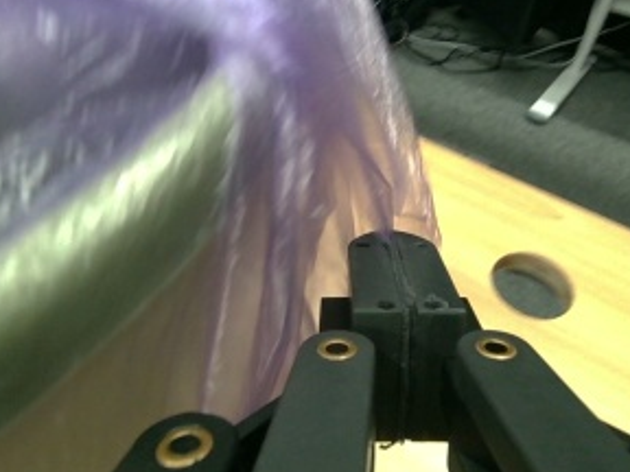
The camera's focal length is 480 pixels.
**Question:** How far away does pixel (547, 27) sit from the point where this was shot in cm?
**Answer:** Approx. 165.8 cm.

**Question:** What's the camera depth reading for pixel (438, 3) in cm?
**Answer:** Approx. 187.3 cm.

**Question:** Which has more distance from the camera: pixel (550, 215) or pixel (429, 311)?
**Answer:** Pixel (550, 215).

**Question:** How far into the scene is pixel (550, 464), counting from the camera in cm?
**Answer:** Approx. 4.8 cm.

